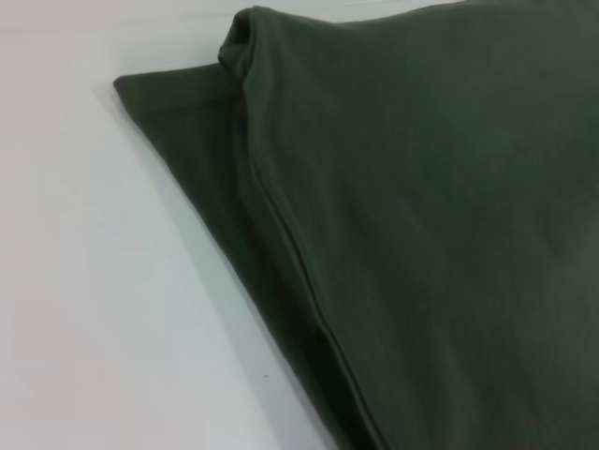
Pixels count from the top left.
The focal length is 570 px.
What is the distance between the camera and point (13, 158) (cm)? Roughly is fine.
Somewhere near 22 centimetres.
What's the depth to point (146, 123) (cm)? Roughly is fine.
Estimated at 25 centimetres.
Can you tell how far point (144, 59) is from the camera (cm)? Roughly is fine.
It's 27 centimetres away.
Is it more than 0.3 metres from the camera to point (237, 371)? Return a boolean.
false
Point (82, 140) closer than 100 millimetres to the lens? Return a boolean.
false
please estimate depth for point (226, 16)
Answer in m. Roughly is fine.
0.29 metres, roughly.
